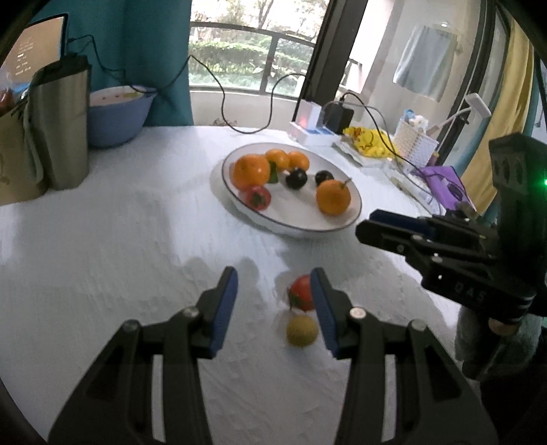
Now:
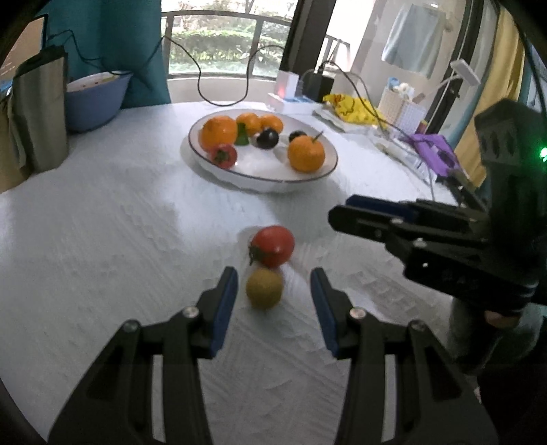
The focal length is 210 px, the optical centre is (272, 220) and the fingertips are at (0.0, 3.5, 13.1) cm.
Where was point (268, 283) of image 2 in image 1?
[305, 326]
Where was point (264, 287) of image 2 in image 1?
[302, 330]
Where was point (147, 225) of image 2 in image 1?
[186, 266]
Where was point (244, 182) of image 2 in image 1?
[280, 228]
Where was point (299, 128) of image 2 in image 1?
[325, 167]
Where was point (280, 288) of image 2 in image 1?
[316, 331]
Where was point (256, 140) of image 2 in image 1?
[285, 179]
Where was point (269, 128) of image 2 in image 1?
[298, 169]
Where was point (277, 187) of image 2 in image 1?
[309, 233]
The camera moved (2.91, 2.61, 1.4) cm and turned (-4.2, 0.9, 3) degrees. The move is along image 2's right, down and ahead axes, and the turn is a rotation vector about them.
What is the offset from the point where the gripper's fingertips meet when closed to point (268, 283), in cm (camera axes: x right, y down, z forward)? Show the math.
Same point in image 1: (305, 326)
Lens distortion: too large to triangulate
Depth ≈ 12.5 cm
Right of the camera = (x − centre x) × depth / focal length = (268 − 272) × 12.5 / 210 = -0.2 cm
Down from the camera = (y − centre y) × depth / focal length = (283 − 220) × 12.5 / 210 = 3.8 cm
From the fingertips = (right, down, depth) − fingertips = (-0.2, 3.8, 12.5) − (0.0, 3.5, 13.1) = (-0.2, 0.3, -0.6) cm
Between the fingers? yes
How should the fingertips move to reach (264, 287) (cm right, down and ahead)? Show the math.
Same point in image 1: (302, 330)
Lens distortion: too large to triangulate
Depth ≈ 12.3 cm
Right of the camera ≈ -0.4 cm
Down from the camera ≈ 4.1 cm
From the fingertips = (right, down, depth) − fingertips = (-0.4, 4.1, 12.3) − (0.0, 3.5, 13.1) = (-0.4, 0.6, -0.8) cm
Between the fingers? yes
